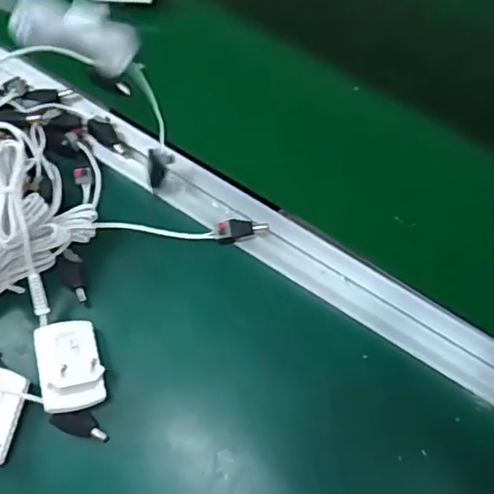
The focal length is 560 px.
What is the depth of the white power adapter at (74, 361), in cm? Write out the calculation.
Endpoints: (64, 321), (77, 411)
True size ≈ 6.0 cm
Apparent size = √((77 - 64)² + (411 - 321)²) = 91 px
Distance from the camera = focal length × true size / apparent size = 560 × 6.0 / 91 = 36.9 cm
